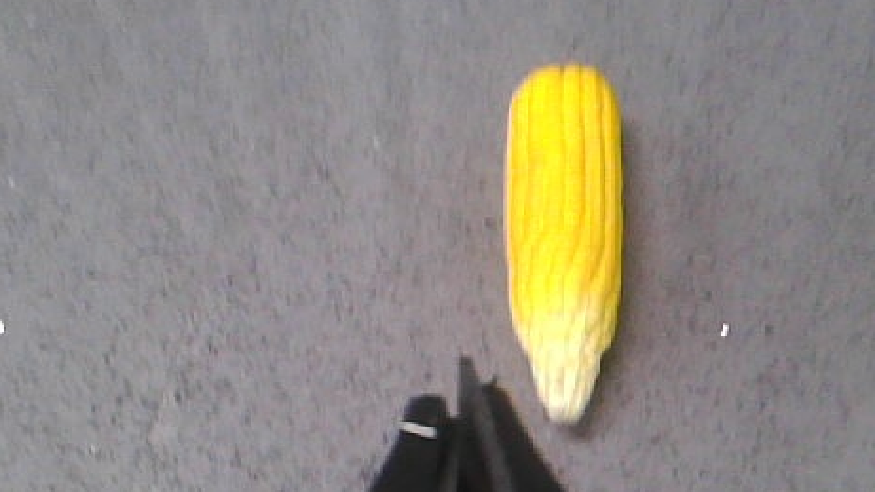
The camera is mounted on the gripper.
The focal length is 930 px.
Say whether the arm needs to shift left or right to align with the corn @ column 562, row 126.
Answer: right
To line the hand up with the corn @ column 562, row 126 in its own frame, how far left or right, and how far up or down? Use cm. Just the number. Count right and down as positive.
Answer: 4.5, 3.8
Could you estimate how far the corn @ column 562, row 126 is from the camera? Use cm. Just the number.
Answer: 40.4
